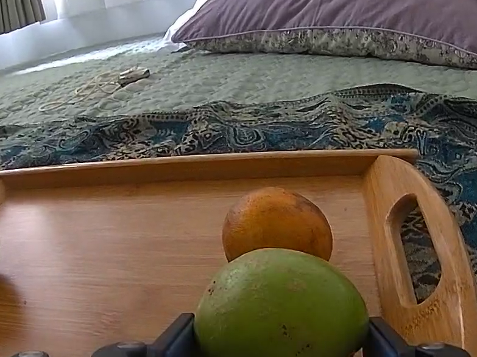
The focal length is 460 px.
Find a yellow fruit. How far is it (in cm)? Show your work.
Pixel: (268, 216)
Endpoints: (223, 224), (328, 223)
Apparent span = sqrt((328 - 223)^2 + (224 - 223)^2) = 105 px
Physical span: about 4.8 cm
Depth = focal length * physical span / apparent span = 460 * 4.8 / 105 = 21.0 cm
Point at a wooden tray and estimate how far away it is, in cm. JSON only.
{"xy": [106, 249], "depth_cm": 26.2}
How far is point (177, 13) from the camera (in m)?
1.496
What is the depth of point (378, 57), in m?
0.776
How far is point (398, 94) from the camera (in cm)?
50.0
